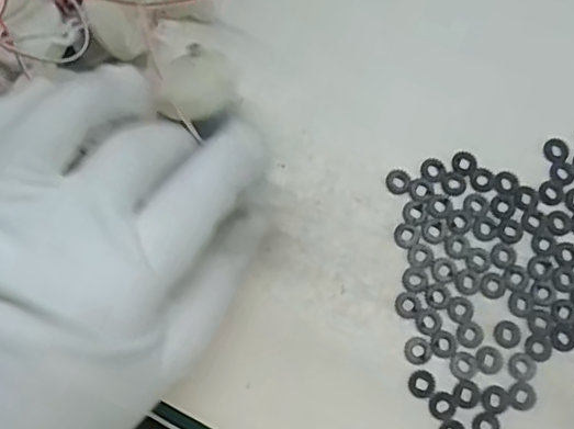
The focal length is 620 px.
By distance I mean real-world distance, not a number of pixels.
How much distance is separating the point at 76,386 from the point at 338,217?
12.2 cm

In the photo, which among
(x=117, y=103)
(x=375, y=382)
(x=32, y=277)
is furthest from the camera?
(x=375, y=382)

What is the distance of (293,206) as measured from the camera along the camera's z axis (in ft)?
0.852

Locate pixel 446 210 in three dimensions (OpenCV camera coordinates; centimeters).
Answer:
(6.6, -0.2, 25.8)

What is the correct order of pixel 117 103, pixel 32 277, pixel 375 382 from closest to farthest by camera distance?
pixel 32 277 < pixel 117 103 < pixel 375 382

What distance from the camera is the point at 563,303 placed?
0.250 m

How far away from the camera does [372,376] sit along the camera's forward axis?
0.244 m

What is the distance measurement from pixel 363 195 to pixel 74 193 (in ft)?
0.398

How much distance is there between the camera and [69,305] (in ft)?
0.588

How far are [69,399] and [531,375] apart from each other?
16.9 centimetres

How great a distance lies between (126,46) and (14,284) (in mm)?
113

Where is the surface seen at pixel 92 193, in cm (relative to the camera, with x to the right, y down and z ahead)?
(-5.8, -0.6, 18.8)

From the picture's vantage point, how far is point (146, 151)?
0.203 meters

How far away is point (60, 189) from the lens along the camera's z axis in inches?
7.35

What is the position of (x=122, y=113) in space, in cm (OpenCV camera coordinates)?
(-5.5, -3.4, 20.9)

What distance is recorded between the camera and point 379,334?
24.8 cm

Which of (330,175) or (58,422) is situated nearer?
(58,422)

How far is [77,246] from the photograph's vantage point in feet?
0.593

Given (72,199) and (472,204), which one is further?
(472,204)

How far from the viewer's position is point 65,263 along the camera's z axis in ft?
0.590

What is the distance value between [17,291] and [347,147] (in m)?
0.144

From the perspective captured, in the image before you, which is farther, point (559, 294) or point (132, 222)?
point (559, 294)
